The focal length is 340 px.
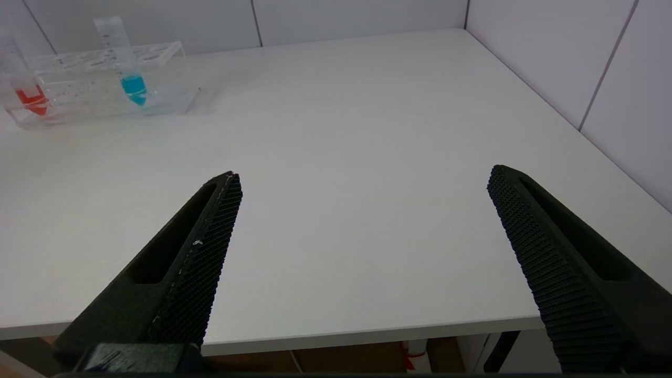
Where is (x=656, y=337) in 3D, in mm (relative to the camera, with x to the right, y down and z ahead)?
(57, 26, 62)

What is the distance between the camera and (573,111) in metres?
0.418

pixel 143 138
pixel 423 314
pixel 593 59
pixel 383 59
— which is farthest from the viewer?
pixel 383 59

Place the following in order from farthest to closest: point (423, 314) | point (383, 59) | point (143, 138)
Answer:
point (383, 59), point (143, 138), point (423, 314)

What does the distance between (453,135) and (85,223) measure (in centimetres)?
42.2

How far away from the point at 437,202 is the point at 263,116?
287 mm

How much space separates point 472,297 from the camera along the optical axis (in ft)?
0.852

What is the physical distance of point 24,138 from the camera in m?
0.504

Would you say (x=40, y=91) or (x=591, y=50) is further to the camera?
(x=40, y=91)

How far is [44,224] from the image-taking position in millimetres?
355

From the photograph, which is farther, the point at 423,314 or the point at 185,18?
the point at 185,18

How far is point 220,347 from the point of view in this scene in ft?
0.827

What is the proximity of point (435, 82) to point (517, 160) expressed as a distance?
0.715 ft

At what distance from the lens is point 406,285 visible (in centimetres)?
27.3

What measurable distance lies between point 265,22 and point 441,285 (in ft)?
2.165

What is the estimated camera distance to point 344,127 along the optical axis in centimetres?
45.6

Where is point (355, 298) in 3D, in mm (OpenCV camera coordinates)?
(13, 82, 268)

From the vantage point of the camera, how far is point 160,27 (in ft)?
2.312

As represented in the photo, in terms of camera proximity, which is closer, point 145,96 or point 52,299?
point 52,299

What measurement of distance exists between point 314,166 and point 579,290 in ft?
1.104

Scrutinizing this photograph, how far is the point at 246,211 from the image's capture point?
1.152ft

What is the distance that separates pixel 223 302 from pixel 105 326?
0.221 meters

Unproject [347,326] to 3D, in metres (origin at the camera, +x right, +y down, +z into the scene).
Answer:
(0.007, 0.098, 0.252)
